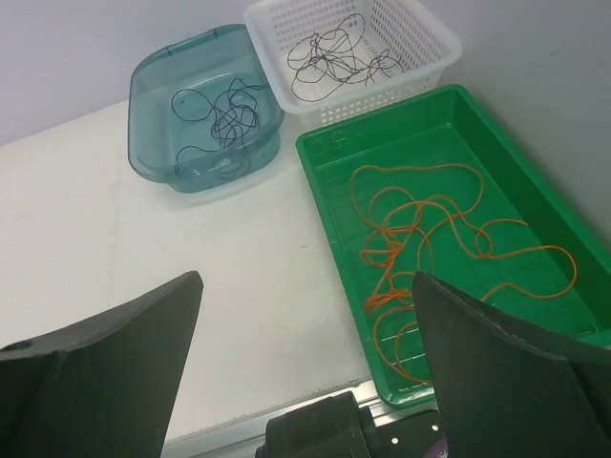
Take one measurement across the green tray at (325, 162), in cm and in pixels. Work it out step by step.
Real size ≈ 24.8 cm
Opposite edges: (340, 278), (562, 203)
Size in the image = sqrt((562 - 340)^2 + (278 - 203)^2) = 234 px
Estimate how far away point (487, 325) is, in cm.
8.6
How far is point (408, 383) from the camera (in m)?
0.380
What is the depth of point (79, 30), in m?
0.701
